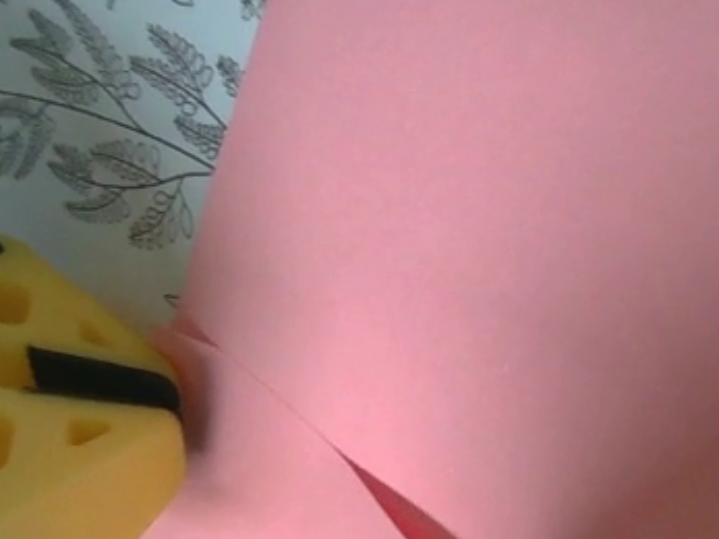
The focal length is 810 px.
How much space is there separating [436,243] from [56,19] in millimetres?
84

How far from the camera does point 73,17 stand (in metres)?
0.14

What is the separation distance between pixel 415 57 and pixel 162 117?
0.158ft

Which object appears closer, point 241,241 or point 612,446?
point 612,446

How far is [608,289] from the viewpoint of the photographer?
0.08 metres

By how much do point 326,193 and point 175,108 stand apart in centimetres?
3.3

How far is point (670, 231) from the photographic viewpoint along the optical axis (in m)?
0.08

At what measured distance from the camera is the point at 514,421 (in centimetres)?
9.2

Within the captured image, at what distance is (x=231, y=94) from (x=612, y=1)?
5.8 cm

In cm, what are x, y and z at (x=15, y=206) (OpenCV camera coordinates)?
(-6.3, -1.1, 16.2)

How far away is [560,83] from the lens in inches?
3.41

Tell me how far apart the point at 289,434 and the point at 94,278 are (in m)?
0.05

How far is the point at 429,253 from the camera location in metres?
0.10

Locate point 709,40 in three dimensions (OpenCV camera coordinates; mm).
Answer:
(33, -22, 76)

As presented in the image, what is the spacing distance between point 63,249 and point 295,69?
65 millimetres

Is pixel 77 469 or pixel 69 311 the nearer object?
pixel 77 469

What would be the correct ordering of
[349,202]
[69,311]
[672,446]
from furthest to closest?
[69,311] → [349,202] → [672,446]

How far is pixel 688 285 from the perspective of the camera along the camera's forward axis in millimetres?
79

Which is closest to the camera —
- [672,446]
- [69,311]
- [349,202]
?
[672,446]

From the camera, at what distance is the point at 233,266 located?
12.4 centimetres

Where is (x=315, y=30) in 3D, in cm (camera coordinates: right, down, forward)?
(-0.5, -3.0, 10.8)

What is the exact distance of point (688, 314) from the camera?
79 millimetres
